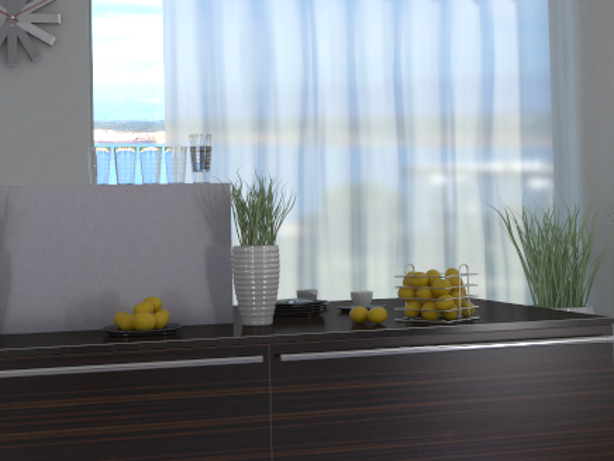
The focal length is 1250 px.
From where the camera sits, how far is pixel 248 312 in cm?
387

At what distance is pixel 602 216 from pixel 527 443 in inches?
161

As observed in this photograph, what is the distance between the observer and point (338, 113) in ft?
23.4

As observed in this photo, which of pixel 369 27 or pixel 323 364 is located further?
pixel 369 27

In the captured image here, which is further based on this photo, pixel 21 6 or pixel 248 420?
pixel 21 6

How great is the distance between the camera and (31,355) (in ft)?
11.1

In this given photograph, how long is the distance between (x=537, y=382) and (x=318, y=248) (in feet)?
11.4

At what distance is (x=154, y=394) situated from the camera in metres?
3.46

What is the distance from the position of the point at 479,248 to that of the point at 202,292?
144 inches

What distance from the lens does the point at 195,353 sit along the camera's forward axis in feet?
11.5

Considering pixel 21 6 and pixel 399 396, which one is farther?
pixel 21 6

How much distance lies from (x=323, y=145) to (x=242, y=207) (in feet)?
10.9

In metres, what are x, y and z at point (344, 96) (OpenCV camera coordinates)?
(0.22, -0.77, 7.15)

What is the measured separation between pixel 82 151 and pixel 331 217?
1.47m

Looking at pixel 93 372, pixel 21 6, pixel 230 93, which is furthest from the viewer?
pixel 230 93

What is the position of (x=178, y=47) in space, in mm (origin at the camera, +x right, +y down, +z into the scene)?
(-720, -1024, 6950)

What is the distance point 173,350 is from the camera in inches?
137

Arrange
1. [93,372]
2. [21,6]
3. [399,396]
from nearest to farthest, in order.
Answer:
[93,372] → [399,396] → [21,6]

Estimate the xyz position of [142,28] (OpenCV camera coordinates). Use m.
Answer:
(-0.93, -1.15, 7.07)

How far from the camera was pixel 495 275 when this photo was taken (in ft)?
24.5

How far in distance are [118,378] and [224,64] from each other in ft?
12.6

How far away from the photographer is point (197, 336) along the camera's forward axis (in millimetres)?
3578

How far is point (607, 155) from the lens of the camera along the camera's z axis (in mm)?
7618
